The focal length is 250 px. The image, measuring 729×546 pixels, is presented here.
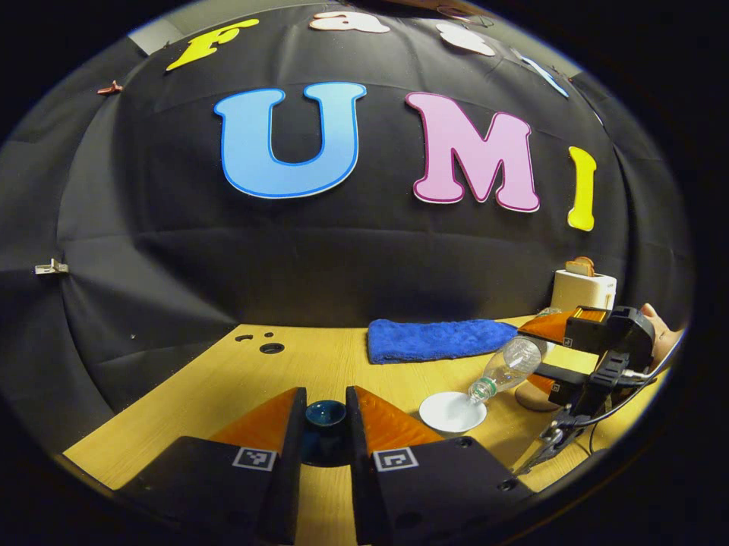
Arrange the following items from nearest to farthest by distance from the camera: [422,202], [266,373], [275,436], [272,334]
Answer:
1. [275,436]
2. [266,373]
3. [422,202]
4. [272,334]

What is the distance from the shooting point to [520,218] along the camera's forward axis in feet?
1.612

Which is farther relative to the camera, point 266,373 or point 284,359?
point 284,359

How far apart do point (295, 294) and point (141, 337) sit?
0.456 meters

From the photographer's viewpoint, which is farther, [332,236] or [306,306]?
[306,306]

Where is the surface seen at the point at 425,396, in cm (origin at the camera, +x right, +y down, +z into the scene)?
(10.2, 20.9, 31.9)

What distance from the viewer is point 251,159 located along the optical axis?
0.389 m

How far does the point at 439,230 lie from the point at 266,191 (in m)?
0.359

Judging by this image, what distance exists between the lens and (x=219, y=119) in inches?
13.83

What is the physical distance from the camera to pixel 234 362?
15.04 inches

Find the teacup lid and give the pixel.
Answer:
[325, 415]

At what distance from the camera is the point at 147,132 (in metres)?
0.310

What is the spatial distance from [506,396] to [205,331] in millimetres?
701

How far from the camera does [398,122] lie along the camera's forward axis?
414mm

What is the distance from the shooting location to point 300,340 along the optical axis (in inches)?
20.43

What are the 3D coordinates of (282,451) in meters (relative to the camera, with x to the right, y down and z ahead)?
(-0.028, 0.080, 0.066)

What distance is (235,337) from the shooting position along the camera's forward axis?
50.7 cm

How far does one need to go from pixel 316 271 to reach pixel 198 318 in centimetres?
35.6
